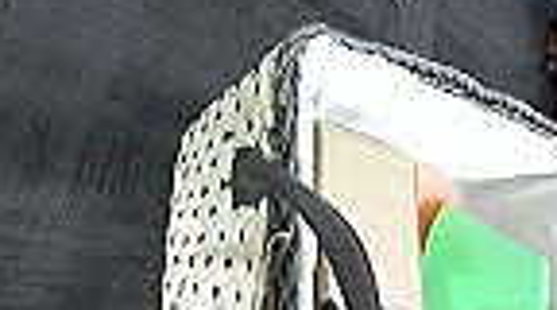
Is pixel [21, 21] further back in the scene than the bright green block at [481, 269]?
yes
How far away from the viewer does pixel [75, 67] sit, in centimetres? Leave out the unit.
58.4
Please tell me the depth of pixel [508, 211] as seen from the camera. [centimetres] Leave out the unit.
39.0
Which of pixel [524, 52] or pixel [168, 29] is the shorter distance from the camera?
pixel [168, 29]
